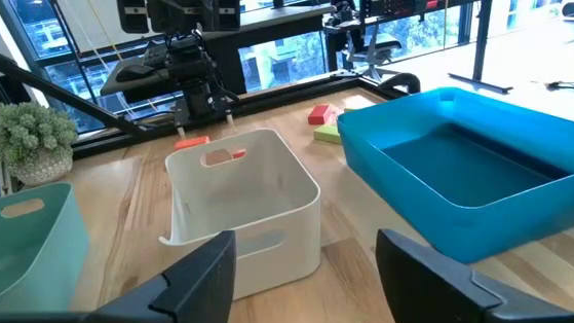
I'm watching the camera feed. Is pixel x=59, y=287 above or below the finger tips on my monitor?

below

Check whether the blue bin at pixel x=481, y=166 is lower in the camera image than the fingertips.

no

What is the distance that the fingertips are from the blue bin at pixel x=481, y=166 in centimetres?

39.5 cm

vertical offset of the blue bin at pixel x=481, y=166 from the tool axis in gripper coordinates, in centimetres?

6.6 cm down

